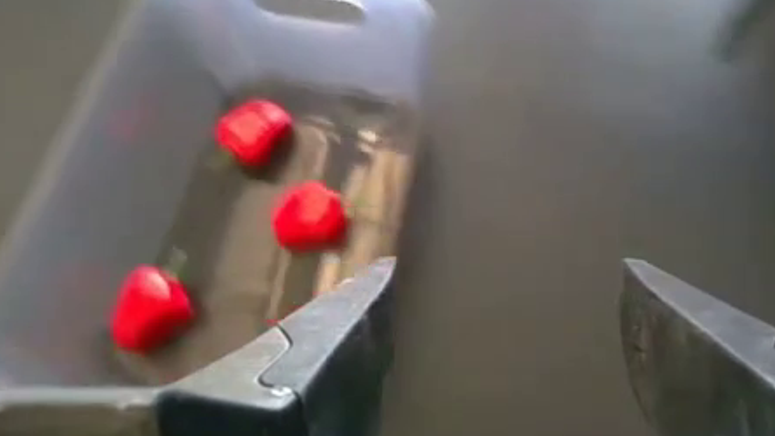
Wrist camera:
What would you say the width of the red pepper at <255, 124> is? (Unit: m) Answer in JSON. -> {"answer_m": 0.029}
